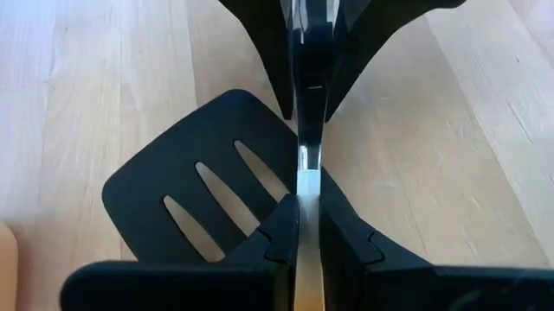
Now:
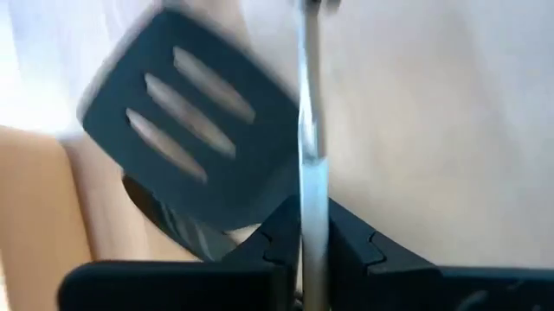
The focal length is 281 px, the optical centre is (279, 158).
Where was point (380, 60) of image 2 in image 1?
[420, 185]
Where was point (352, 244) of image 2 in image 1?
on the gripper
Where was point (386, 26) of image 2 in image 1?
[423, 155]
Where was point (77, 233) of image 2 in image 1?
out of view
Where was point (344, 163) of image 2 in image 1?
hidden
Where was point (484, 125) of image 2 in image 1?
[521, 260]
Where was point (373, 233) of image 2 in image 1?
on the gripper
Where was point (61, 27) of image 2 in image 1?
[49, 87]
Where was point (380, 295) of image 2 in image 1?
on the gripper
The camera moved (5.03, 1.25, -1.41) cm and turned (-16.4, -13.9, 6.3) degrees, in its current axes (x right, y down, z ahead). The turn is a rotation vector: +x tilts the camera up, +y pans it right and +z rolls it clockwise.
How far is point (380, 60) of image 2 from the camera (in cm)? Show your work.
Match in image 1: (420, 185)
Lens distortion: small
Corrected for the turn = (420, 185) rotated by (16.4, 13.9, -6.3) degrees = (522, 78)
Shift in x = 522 - 380 = 142 px
Pixels from centre = 522 - 279 = 243 px
Depth = (focal length × move right - pixels from centre × move ahead) / shift = (281 × 5.03 - 243 × (-1.41)) / 142 = (1413.43 - (-342.63)) / 142 = 1756.06 / 142 = 12.4 cm
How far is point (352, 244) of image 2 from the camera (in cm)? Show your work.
Match in image 1: it moves with the camera, so can't triangulate
Estimated depth ≈ 6.7 cm
